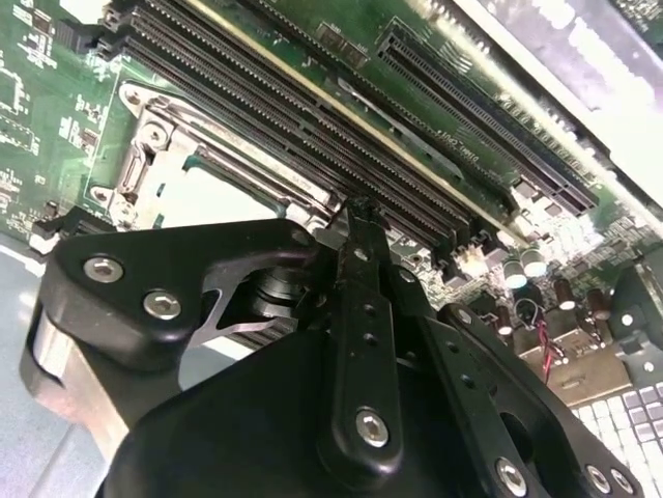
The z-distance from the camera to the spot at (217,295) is 3.7 inches.
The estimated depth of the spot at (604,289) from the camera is 6.8 inches.
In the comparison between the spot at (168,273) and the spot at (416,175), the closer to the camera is the spot at (168,273).
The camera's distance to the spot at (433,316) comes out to 4.3 inches.
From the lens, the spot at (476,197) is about 5.6 inches away.
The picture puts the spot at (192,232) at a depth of 3.5 inches.
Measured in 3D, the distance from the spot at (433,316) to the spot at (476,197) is 2.1 inches.
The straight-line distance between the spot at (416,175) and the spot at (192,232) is 3.4 inches.
